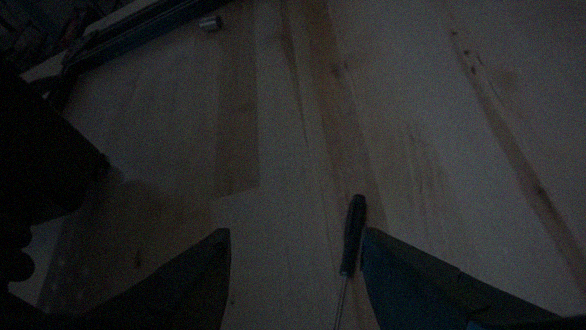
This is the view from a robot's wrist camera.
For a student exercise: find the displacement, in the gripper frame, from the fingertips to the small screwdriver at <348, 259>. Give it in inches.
right 1.5 inches, down 2.4 inches and forward 3.5 inches

